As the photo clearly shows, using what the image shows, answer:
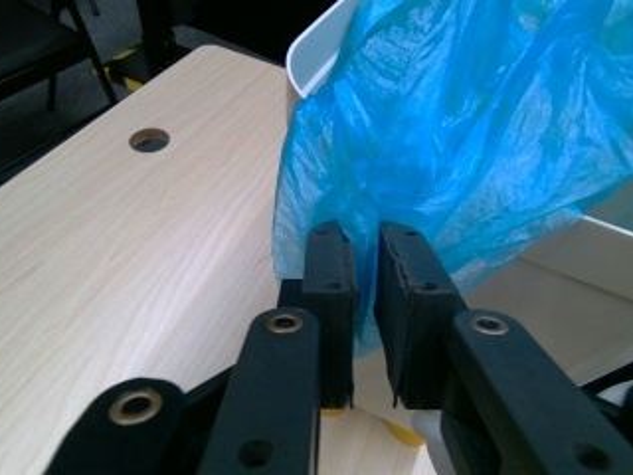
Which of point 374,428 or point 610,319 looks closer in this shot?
point 610,319

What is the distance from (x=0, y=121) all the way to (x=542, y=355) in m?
1.824

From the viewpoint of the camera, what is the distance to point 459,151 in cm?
12.3

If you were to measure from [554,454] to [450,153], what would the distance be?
0.091 metres

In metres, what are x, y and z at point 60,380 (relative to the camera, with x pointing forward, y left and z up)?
(0.359, 0.213, -0.119)

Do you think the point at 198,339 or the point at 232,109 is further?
the point at 232,109

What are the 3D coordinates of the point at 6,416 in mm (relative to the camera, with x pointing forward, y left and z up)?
(339, 242, -140)

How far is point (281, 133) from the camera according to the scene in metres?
0.587

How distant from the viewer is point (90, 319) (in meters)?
0.395

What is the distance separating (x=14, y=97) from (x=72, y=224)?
4.747 feet

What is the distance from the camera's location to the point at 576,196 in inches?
4.47

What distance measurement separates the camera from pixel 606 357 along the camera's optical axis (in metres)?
0.149

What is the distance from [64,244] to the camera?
0.444 meters

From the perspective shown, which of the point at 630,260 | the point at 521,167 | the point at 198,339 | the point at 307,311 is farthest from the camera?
the point at 198,339

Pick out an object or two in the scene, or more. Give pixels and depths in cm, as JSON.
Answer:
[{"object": "thin blue plastic bag", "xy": [503, 119], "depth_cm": 13.0}]

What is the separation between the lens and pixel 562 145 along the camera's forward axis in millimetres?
125

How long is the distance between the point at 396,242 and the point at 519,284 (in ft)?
0.218

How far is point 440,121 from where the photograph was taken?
12.7cm
